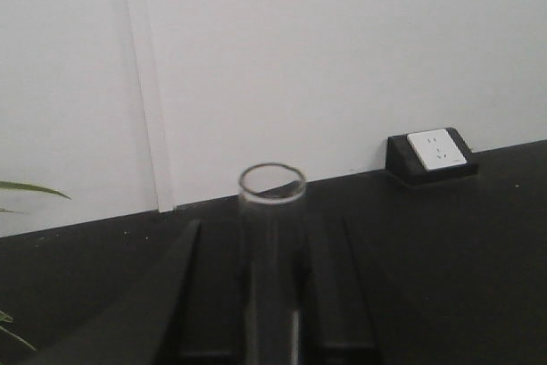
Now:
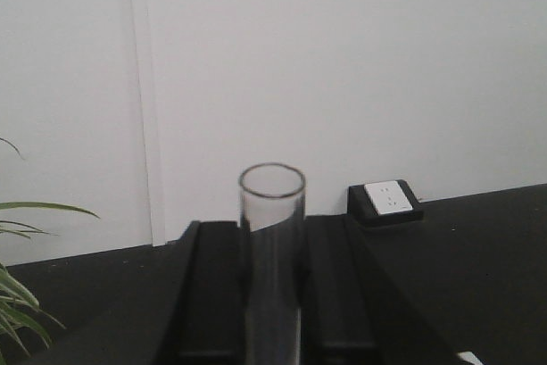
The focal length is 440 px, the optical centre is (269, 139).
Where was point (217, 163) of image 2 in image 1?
[231, 113]
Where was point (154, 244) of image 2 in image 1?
[161, 210]
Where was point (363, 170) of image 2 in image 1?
[406, 117]
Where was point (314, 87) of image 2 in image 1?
[349, 15]
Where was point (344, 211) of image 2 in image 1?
[382, 168]
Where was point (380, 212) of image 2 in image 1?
[428, 167]
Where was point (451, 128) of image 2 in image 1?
[513, 63]
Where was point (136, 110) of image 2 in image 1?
[129, 49]
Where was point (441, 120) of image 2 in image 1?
[501, 53]
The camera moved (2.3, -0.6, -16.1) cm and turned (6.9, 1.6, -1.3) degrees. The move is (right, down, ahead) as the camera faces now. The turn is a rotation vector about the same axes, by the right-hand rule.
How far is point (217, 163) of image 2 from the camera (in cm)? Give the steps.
In image 1: (231, 113)
Lens distortion: small
Corrected for the turn = (231, 113) rotated by (-6.9, -1.6, 1.3) degrees = (219, 165)
Shift in x = 219 − 217 = 2 px, too small to triangulate
Depth ≈ 90.4 cm
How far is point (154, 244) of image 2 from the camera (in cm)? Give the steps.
In image 1: (161, 210)
Lens distortion: small
Corrected for the turn = (161, 210) rotated by (-6.9, -1.6, 1.3) degrees = (142, 264)
Shift in y = 264 − 244 = 20 px
Pixels from centre = 264 − 139 = 125 px
Depth = (focal length × move down − pixels from centre × move ahead) ÷ shift = (440 × (-0.6) − 125 × (-16.1)) ÷ 20 = (-264 − (-2012.5)) ÷ 20 = 1748.5 ÷ 20 = 87.4 cm
